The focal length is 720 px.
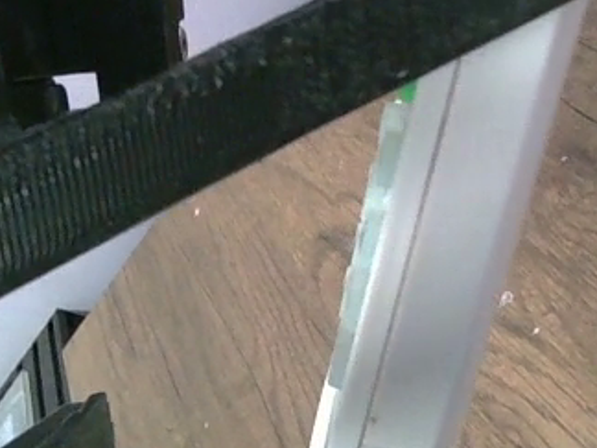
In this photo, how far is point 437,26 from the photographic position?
60 millimetres

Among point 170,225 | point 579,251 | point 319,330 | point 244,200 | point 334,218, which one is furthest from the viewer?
point 170,225

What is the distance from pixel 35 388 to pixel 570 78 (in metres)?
0.578

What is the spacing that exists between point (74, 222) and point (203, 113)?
0.013 metres

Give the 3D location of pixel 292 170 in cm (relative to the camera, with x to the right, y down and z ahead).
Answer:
(-0.4, -4.0, 53.6)

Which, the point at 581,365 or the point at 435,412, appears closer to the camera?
the point at 435,412

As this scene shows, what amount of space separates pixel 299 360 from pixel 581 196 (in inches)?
7.95

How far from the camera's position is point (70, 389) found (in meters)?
0.672

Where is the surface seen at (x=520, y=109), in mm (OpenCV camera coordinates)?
(23, -12, 72)

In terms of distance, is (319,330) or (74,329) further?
(74,329)

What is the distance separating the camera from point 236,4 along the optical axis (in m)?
0.653

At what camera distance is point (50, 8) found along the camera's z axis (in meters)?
0.127

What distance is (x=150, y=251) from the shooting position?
0.658 metres

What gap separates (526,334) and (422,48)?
30.2 cm

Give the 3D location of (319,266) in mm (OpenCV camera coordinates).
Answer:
(15, 27, 471)

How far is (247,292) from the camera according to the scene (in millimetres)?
521

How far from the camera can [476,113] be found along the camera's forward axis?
0.072 m

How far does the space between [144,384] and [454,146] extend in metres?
0.539

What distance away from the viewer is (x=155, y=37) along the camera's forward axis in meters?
0.127

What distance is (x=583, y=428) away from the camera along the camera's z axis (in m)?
0.300

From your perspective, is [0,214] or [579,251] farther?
[579,251]

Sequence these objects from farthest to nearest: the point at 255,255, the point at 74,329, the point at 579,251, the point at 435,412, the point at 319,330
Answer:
1. the point at 74,329
2. the point at 255,255
3. the point at 319,330
4. the point at 579,251
5. the point at 435,412
